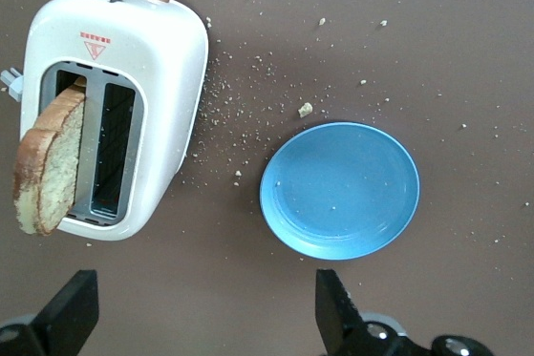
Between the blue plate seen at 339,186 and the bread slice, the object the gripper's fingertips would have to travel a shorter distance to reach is the bread slice.
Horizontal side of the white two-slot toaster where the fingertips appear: right
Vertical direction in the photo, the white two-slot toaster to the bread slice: down.
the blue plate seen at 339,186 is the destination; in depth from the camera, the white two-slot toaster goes farther
